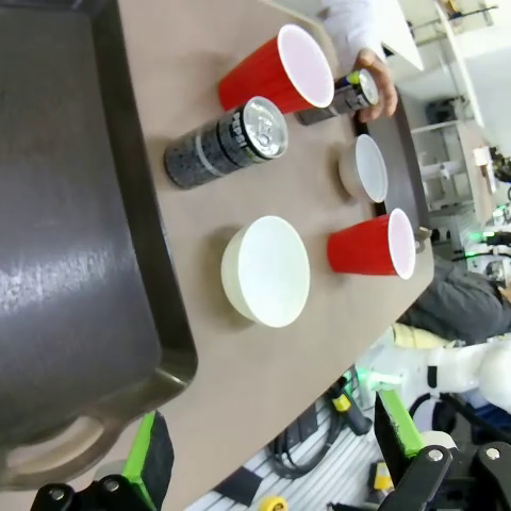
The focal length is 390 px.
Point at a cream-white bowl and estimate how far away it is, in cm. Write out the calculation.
Location: (266, 263)
Edge pixels: (266, 216), (266, 325)
Size in the image = 325 - 216 = 109 px
Actual size ~ 10.8 cm
Depth = focal length * actual size / size in the image = 390 * 10.8 / 109 = 38.6 cm
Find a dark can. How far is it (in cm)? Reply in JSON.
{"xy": [249, 135], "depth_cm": 28.0}
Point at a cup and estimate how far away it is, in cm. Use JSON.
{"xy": [287, 71], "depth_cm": 34.2}
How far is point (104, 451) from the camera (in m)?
0.24
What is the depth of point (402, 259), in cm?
51.4
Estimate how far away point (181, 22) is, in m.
0.39
